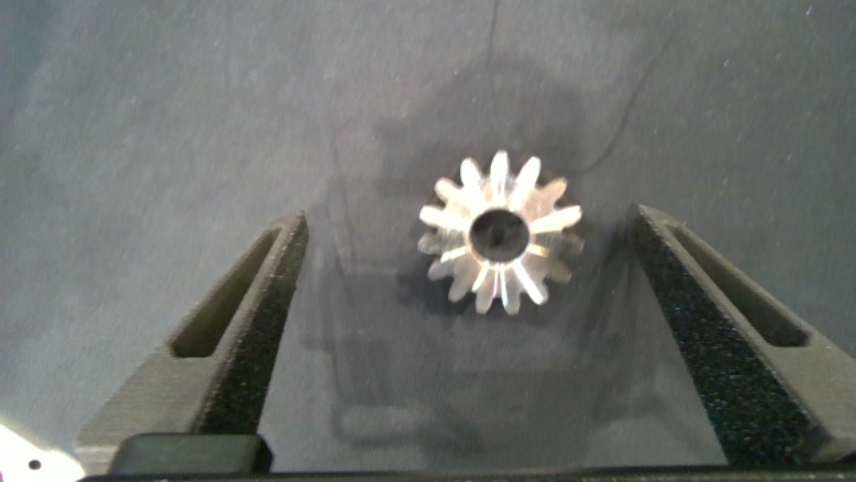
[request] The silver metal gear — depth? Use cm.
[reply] 11.6 cm.
